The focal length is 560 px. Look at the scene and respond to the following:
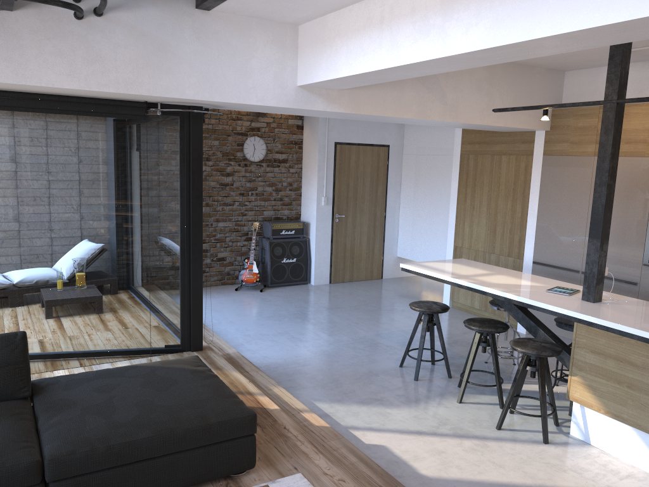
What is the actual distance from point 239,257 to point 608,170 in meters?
5.43

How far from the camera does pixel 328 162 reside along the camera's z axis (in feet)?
27.0

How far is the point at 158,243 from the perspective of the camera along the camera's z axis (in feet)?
15.2

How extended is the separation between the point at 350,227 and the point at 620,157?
4.11 meters

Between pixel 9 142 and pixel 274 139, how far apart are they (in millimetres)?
4384

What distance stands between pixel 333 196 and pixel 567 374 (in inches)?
177

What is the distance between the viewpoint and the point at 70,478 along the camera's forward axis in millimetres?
2509

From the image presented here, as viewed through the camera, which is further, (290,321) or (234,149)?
(234,149)

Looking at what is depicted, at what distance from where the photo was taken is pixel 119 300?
4.64 meters

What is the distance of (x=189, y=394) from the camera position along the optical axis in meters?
3.05

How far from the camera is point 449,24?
2.92m

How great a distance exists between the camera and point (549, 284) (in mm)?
4676

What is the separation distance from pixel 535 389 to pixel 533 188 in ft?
7.74

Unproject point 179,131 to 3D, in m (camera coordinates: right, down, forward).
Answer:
(-1.17, -0.97, 4.53)

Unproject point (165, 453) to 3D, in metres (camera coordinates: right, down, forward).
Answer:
(-0.77, 0.97, 2.71)

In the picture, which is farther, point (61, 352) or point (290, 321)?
point (290, 321)

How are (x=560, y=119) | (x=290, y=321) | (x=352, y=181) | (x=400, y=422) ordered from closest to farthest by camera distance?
(x=400, y=422), (x=560, y=119), (x=290, y=321), (x=352, y=181)

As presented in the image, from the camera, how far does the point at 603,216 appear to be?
156 inches

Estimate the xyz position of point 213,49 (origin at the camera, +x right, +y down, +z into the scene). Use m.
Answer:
(-0.79, -1.44, 4.00)

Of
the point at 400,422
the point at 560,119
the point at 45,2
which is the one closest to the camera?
the point at 45,2

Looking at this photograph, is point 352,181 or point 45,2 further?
point 352,181

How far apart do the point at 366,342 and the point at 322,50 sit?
304 centimetres

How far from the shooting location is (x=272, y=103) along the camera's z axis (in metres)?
4.28
